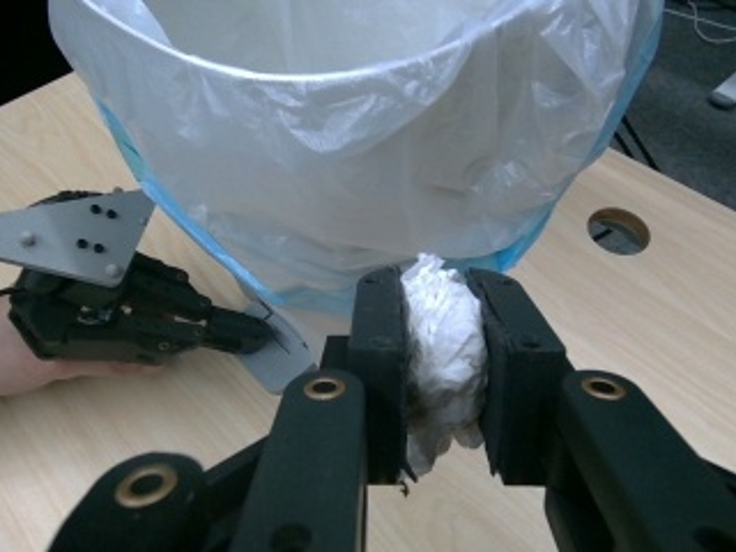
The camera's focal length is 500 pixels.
How far are point (x=217, y=93) and the crumpled white paper wad at (x=440, y=346) from each other?
1. 0.161 m 2. 0.096 m
2. 0.096 m
How far are point (x=394, y=300) and point (x=254, y=392) from each other?
1. 0.271 m 2. 0.982 m 3. 0.516 m
1. 0.271 m
How far are point (x=221, y=449) and point (x=265, y=178) from each other?
1. 0.467 m 2. 0.226 m
2. 0.226 m
How far are point (x=51, y=148) and point (x=93, y=123) from each other?
1. 0.046 m 2. 0.067 m 3. 0.021 m 4. 0.031 m
1. 0.046 m
how far away is the crumpled white paper wad at (x=440, y=346) from the camera in this shot
1. 0.089 m 2. 0.642 m 3. 0.172 m 4. 0.332 m
1. 0.089 m
Which is the more faraway one, point (x=221, y=449) or point (x=93, y=123)?
1. point (x=93, y=123) 2. point (x=221, y=449)
1. point (x=93, y=123)
